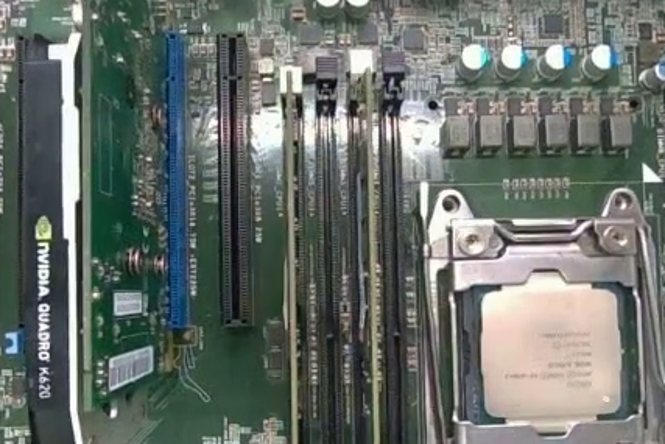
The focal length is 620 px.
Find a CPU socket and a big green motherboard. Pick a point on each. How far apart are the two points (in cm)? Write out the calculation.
CPU socket: at (548, 391), depth ~ 18.9 cm
Big green motherboard: at (271, 209), depth ~ 19.5 cm
Difference in the image plane ~ 10.2 cm
Depth difference = 19.5 - 18.9 = 0.6 cm
Straight-line distance = sqrt(difference in the image plane**2 + depth difference**2) = sqrt(10.2**2 + 0.6**2) = 10.2 cm
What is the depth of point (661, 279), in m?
0.199
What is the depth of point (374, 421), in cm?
19.2
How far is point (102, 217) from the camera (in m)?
0.130
